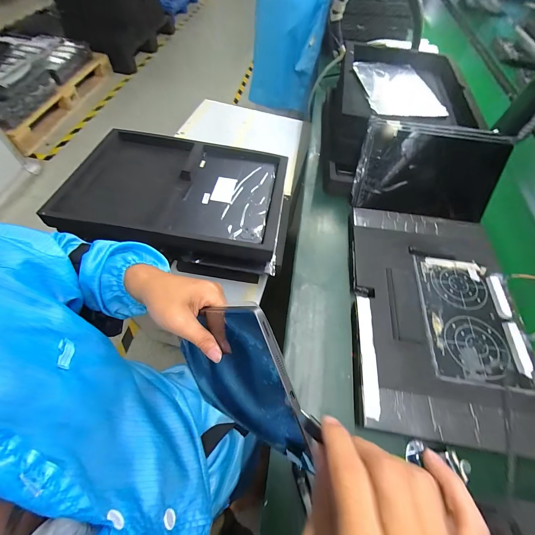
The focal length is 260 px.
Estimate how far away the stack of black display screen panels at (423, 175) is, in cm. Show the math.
Edge pixels: (358, 160), (499, 178)
Physical span ≈ 28.0 cm
Span in the image = √((499 - 358)² + (178 - 160)²) = 142 px
Depth = focal length · physical span / span in the image = 260 · 28.0 / 142 = 51.3 cm
